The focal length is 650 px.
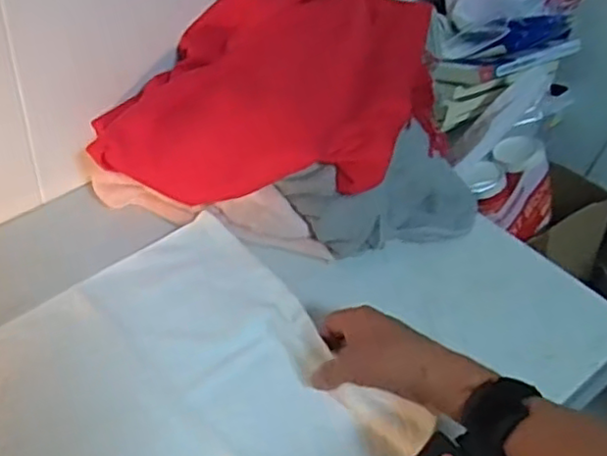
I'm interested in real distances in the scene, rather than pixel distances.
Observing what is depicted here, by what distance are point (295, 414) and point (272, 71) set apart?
12.21 inches

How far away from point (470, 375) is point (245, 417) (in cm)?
19.0

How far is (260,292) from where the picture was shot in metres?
0.64

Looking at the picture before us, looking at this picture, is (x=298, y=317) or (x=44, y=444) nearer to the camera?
(x=44, y=444)

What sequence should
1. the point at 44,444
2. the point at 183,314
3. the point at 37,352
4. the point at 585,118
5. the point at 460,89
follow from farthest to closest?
1. the point at 585,118
2. the point at 460,89
3. the point at 183,314
4. the point at 37,352
5. the point at 44,444

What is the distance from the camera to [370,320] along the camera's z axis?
541 millimetres

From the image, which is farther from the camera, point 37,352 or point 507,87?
point 507,87

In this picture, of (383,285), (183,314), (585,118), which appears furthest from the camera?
(585,118)

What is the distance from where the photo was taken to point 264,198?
66.8 cm

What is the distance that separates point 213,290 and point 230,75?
0.21 m

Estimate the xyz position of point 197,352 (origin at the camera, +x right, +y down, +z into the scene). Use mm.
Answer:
(-99, 116, 591)

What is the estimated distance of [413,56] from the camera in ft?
2.24

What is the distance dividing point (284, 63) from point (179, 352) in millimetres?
286

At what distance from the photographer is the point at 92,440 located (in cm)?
51.1

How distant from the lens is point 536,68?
0.88 metres

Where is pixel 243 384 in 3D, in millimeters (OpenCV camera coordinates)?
(-54, 141, 574)

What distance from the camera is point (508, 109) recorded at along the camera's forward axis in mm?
870

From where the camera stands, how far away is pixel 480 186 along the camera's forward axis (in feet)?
2.67

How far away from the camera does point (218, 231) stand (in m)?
0.67

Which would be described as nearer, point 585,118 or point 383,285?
point 383,285

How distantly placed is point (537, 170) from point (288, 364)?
1.475 feet

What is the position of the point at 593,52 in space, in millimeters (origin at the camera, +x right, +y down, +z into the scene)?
(404, -246, 1029)

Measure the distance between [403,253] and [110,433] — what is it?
0.36 metres
